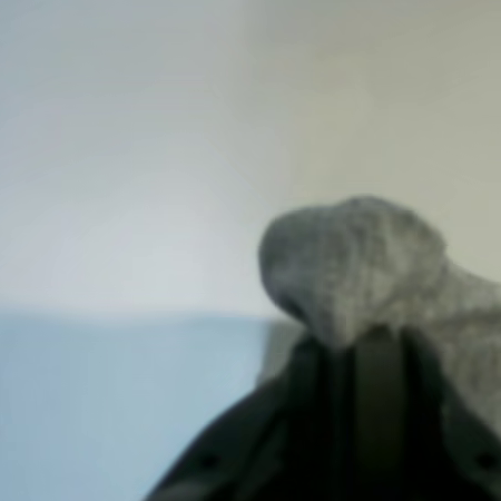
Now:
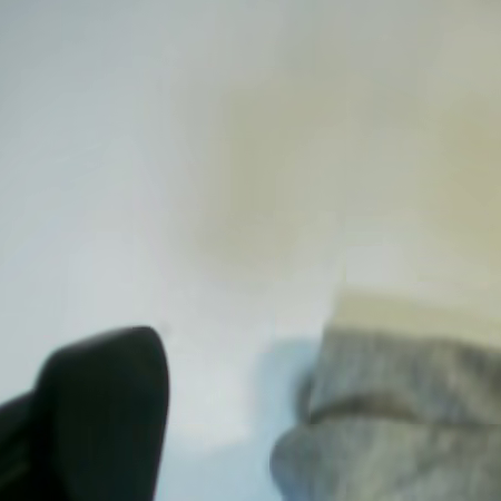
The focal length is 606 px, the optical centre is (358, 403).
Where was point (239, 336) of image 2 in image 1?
[114, 447]
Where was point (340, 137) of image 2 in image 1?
[229, 198]
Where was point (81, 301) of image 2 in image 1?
out of view
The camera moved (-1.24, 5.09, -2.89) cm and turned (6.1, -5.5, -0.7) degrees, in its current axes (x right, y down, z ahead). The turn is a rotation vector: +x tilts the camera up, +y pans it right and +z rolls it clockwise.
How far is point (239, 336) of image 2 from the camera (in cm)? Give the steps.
Match in image 1: (114, 447)
Lens distortion: small
Corrected for the turn = (114, 447) rotated by (-6.1, 5.5, 0.7) degrees = (176, 507)
Disparity in y = 507 - 336 = 171 px
Pixels from centre = 507 - 403 = 104 px
Depth = (focal length * move down - pixels from centre * move ahead) / disparity = (606 * 5.09 - 104 * (-2.89)) / 171 = (3084.54 - (-300.56)) / 171 = 3385.1 / 171 = 19.8 cm
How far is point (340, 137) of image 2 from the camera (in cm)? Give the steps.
Match in image 1: (229, 198)
Lens distortion: small
Corrected for the turn = (229, 198) rotated by (-6.1, 5.5, 0.7) degrees = (294, 269)
Disparity in y = 269 - 137 = 132 px
Pixels from centre = 269 - 403 = -134 px
Depth = (focal length * move down - pixels from centre * move ahead) / disparity = (606 * 5.09 - (-134) * (-2.89)) / 132 = (3084.54 - 387.26) / 132 = 2697.28 / 132 = 20.4 cm
